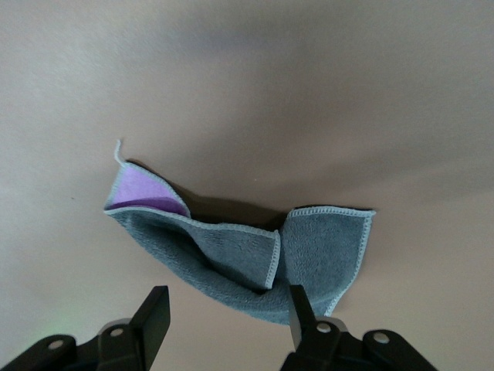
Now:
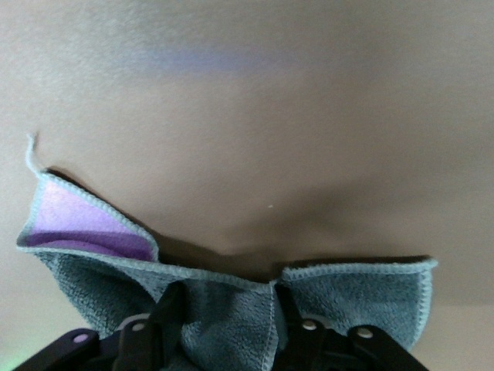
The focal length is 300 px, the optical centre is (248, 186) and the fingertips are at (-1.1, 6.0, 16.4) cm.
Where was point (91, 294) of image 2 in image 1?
[154, 236]
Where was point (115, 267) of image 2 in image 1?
[167, 220]
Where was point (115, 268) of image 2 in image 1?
[166, 221]
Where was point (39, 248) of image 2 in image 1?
[120, 211]
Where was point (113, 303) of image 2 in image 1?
[168, 241]
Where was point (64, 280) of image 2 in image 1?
[135, 231]
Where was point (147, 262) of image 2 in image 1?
[185, 217]
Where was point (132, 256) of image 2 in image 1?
[176, 213]
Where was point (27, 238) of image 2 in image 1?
[109, 207]
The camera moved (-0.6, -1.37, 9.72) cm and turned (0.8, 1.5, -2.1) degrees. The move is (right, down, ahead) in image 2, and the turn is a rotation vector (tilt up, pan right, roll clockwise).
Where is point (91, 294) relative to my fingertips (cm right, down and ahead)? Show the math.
Same point in image 1: (154, 236)
Lens distortion: small
Corrected for the turn = (154, 236) rotated by (-0.8, -1.5, 2.1) degrees = (143, 237)
Shift in y = 237 - 294 = -57 px
Pixels from centre = 237 - 186 = 51 px
Depth = (focal length * move down - pixels from centre * move ahead) / shift = (300 * (-1.37) - 51 * 9.72) / (-57) = (-411 - 495.72) / (-57) = -906.72 / (-57) = 15.9 cm
Right of the camera ~ -8.5 cm
Down from the camera ~ 5.8 cm
Offset = (right, down, depth) - fingertips = (-8.5, 5.8, 15.9) - (-1.1, 6.0, 16.4) = (-7.4, -0.2, -0.5) cm
Between the fingers? no
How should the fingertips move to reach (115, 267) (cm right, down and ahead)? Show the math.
Same point in image 1: (167, 220)
Lens distortion: small
Corrected for the turn = (167, 220) rotated by (-0.8, -1.5, 2.1) degrees = (157, 221)
Shift in y = 221 - 267 = -46 px
Pixels from centre = 221 - 186 = 35 px
Depth = (focal length * move down - pixels from centre * move ahead) / shift = (300 * (-1.37) - 35 * 9.72) / (-46) = (-411 - 340.2) / (-46) = -751.2 / (-46) = 16.3 cm
Right of the camera = (x - centre x) * depth / focal length = (115 - 248) * 16.3 / 300 = -7.2 cm
Down from the camera = (y - centre y) * depth / focal length = (267 - 186) * 16.3 / 300 = 4.4 cm
Offset = (right, down, depth) - fingertips = (-7.2, 4.4, 16.3) - (-1.1, 6.0, 16.4) = (-6.1, -1.6, -0.1) cm
Between the fingers? no
